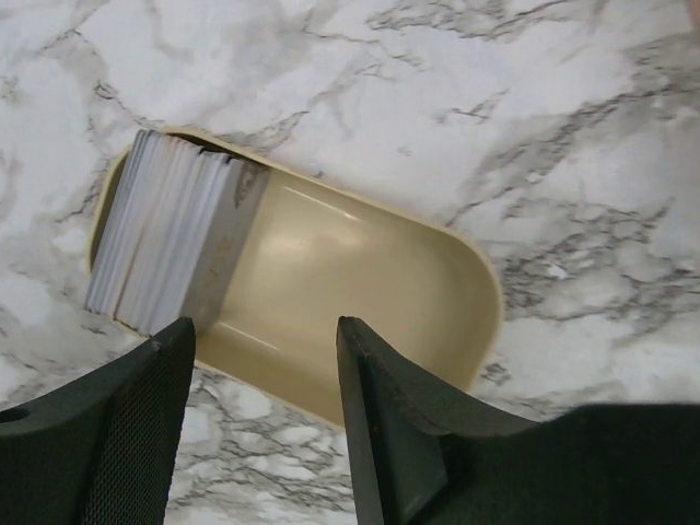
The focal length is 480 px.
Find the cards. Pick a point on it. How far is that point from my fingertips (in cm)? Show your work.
Where the fingertips would meet: at (265, 327), depth ≈ 14.9 cm
Cards: at (172, 234), depth ≈ 20.3 cm
Ahead = object depth − fingertip depth = 20.3 − 14.9 = 5.4 cm
Right of the fingertips ≈ -4.3 cm
Down from the fingertips ≈ -3.3 cm
Distance = √(ahead² + right² + down²) = √(5.4² + (-4.3)² + (-3.3)²) = 7.7 cm
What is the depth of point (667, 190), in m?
0.215
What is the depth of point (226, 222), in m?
0.218
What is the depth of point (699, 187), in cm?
21.2
